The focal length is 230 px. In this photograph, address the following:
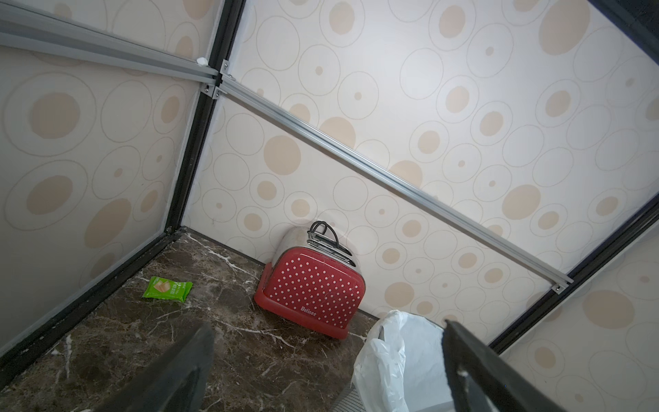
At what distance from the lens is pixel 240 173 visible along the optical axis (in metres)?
0.67

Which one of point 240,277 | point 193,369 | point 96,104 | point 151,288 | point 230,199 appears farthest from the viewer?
point 230,199

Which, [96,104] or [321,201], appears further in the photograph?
[321,201]

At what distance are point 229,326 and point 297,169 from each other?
1.336 ft

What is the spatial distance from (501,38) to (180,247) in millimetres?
948

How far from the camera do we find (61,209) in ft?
1.15

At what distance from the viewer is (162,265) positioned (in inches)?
22.01

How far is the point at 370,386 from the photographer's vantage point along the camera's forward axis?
28.0cm

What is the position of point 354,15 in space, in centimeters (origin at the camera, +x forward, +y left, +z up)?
(52.7, -6.4, 41.0)

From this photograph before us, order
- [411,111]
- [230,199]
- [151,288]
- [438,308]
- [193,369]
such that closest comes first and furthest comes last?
[193,369], [151,288], [411,111], [230,199], [438,308]

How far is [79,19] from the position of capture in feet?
0.86

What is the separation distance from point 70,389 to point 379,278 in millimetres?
727

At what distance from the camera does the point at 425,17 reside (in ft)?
1.73

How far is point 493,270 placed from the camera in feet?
2.54

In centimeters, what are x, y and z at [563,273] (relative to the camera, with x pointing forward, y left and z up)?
(76.5, -79.1, -21.1)

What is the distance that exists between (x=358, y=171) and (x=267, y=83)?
0.32 m

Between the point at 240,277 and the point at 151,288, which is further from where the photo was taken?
the point at 240,277

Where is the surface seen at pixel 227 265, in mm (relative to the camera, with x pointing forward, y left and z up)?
(663, 288, -160)

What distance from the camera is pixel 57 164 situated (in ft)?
1.03

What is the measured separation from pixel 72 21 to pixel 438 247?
87.6 centimetres

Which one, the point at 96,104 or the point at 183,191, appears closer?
the point at 96,104

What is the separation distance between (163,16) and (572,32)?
0.86m

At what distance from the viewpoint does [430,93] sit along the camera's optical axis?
58.4cm
